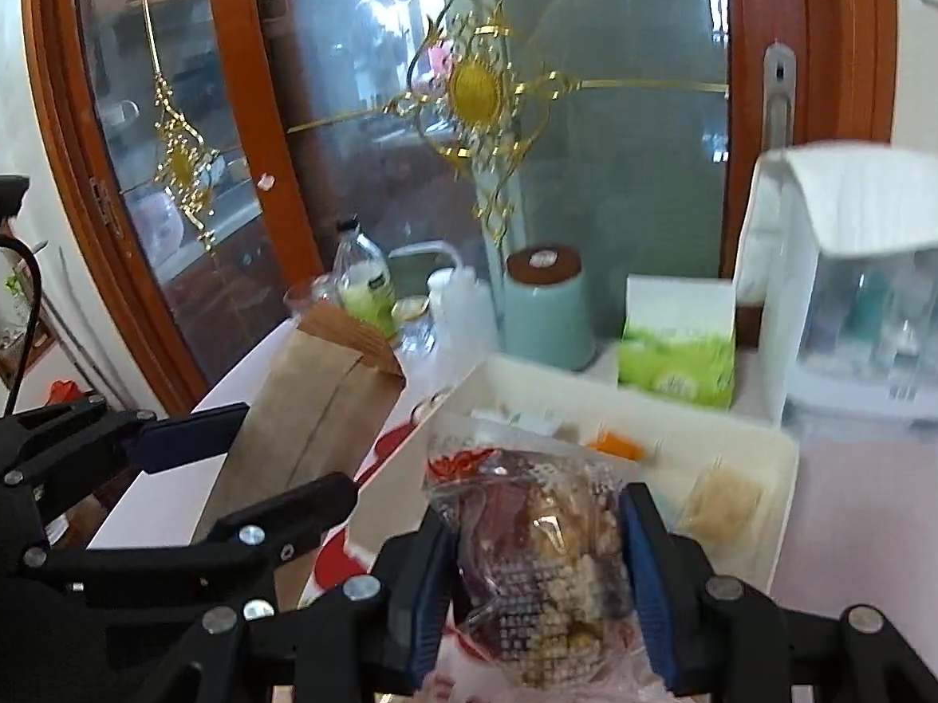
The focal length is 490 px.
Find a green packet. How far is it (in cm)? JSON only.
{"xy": [674, 367], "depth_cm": 50.3}
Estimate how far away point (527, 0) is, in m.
0.426
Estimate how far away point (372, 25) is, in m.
0.468
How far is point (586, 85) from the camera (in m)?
0.479
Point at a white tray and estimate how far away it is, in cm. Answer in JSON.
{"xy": [691, 436], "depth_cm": 41.9}
